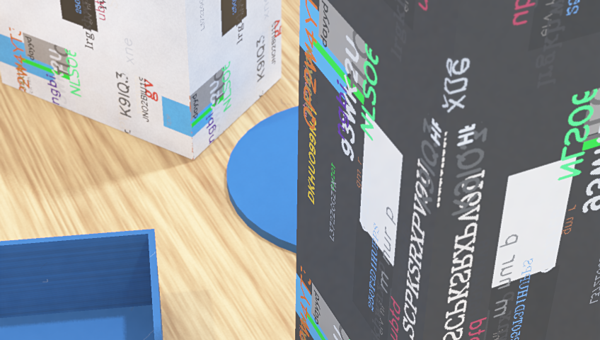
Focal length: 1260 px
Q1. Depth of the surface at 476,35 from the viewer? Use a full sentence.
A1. From where the picture was taken, the surface at 476,35 is about 10 inches away.

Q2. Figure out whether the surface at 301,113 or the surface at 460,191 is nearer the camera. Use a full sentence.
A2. Comparing the surface at 460,191 and the surface at 301,113, the smaller distance from the camera belongs to the surface at 460,191.

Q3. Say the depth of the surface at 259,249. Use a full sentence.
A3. The range from the camera to the surface at 259,249 is 18 inches.

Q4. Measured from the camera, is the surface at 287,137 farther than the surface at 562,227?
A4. yes

